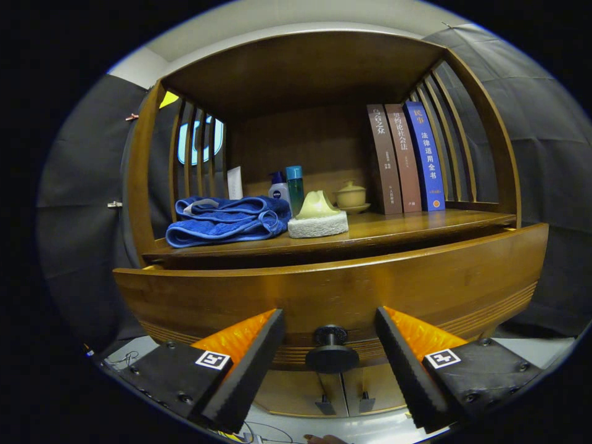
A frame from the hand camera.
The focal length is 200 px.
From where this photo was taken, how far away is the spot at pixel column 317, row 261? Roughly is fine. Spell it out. Twenty centimetres.
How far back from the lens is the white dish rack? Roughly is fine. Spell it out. No white dish rack visible.
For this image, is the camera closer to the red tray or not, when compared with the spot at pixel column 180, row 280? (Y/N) Not in the image.
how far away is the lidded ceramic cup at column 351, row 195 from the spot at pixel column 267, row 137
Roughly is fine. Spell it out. Thirty-three centimetres.
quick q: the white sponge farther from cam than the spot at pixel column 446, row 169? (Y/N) N.
